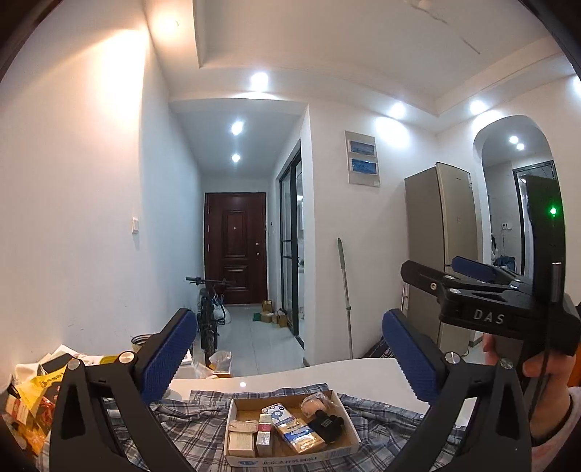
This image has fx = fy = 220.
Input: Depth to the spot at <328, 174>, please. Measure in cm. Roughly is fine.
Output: 172 cm.
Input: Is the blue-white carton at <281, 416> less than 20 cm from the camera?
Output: no
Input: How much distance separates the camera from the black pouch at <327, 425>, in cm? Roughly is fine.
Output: About 32 cm from the camera.
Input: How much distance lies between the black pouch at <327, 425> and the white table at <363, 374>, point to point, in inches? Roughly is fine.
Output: They're about 12 in apart.
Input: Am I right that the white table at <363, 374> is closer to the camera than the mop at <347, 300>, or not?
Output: yes
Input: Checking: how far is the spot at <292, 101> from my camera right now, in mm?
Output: The depth is 1678 mm.
